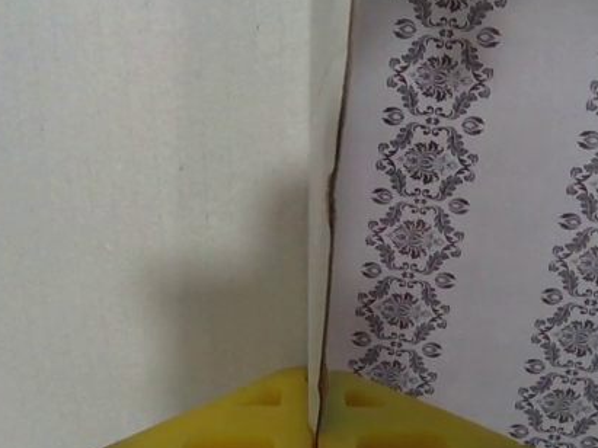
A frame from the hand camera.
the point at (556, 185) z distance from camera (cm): 39.6
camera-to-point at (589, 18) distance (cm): 35.6
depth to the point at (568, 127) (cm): 38.1
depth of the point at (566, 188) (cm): 39.5
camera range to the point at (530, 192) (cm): 40.0
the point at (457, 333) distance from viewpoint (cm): 44.5
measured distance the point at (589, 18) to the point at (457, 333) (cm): 24.4
